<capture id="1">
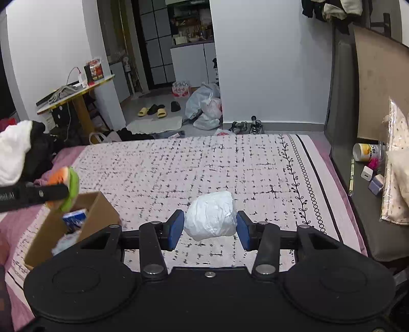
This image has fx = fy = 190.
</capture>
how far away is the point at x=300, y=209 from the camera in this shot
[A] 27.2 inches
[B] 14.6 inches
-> B
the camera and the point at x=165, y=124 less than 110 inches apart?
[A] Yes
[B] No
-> A
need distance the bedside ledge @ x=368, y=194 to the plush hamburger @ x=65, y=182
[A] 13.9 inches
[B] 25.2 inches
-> B
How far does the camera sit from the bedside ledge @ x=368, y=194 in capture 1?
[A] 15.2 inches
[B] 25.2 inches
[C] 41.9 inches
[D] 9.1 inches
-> A
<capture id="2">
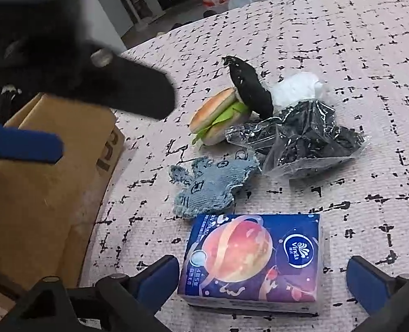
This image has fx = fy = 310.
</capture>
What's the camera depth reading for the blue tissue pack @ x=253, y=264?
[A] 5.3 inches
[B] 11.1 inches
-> A
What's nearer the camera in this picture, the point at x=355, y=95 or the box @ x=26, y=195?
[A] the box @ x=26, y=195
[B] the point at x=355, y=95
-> A
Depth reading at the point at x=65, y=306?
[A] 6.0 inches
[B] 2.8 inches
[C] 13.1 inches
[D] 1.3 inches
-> B
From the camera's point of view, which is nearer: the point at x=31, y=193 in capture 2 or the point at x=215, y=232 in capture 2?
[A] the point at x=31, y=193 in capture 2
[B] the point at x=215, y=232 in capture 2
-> B
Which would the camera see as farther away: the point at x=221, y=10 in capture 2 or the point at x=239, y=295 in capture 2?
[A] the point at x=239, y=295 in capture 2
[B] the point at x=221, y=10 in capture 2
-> B
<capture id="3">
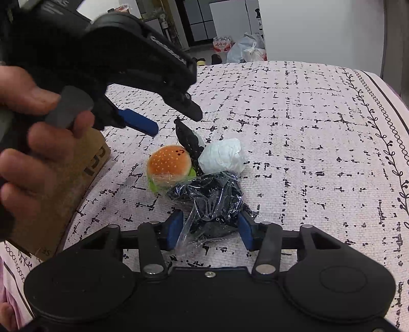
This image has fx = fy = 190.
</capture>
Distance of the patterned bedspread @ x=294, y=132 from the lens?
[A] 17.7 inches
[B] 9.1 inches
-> B
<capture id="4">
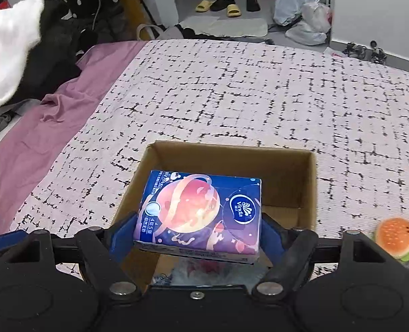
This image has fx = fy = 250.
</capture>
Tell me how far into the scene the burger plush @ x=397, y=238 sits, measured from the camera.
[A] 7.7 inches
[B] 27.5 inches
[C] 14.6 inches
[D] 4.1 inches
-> A
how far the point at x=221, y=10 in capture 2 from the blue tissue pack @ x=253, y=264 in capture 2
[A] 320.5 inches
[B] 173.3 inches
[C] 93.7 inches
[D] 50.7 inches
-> C
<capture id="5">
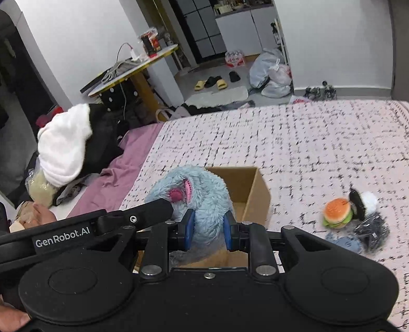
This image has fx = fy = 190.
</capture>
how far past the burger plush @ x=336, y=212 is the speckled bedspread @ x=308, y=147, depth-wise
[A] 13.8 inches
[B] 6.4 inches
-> B
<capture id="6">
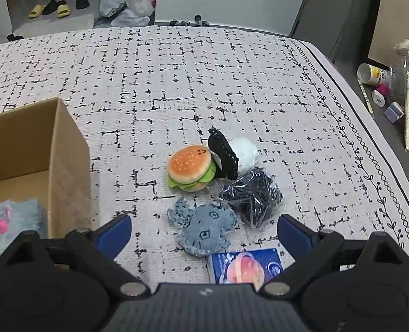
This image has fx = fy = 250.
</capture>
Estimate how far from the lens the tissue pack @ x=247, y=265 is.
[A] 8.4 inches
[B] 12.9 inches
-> A
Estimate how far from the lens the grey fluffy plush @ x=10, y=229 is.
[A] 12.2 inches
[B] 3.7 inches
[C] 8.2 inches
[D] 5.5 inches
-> D
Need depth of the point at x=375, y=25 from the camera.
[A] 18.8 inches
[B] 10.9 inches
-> A
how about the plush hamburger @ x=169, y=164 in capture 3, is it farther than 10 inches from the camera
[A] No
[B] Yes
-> A
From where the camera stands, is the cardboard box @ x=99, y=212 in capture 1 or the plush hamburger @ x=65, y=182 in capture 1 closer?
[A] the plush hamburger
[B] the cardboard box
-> A
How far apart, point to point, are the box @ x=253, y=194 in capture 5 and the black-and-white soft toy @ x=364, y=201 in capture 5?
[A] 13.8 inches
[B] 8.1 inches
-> B
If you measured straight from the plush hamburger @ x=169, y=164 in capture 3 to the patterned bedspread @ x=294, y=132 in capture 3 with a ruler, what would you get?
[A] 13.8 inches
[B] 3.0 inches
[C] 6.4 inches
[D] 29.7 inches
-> C
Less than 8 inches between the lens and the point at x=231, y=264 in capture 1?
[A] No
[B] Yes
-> A
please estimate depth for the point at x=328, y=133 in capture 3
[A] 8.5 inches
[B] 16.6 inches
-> A
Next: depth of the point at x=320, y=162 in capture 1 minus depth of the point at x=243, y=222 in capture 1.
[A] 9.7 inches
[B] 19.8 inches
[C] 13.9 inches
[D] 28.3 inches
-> C
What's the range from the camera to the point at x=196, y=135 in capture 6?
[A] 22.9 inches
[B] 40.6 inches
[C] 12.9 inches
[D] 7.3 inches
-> C
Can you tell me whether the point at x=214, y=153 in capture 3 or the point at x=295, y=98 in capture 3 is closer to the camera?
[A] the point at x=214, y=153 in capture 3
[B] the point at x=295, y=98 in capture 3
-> A
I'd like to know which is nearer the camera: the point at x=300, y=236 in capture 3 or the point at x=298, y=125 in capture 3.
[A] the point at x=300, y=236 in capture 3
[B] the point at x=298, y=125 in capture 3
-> A
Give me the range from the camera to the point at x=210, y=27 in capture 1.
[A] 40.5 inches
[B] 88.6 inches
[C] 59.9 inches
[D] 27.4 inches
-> B
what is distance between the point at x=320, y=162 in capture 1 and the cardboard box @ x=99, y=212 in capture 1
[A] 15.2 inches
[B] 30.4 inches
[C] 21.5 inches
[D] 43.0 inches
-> C
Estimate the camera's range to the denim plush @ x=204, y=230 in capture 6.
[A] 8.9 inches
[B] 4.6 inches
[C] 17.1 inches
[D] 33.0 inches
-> A
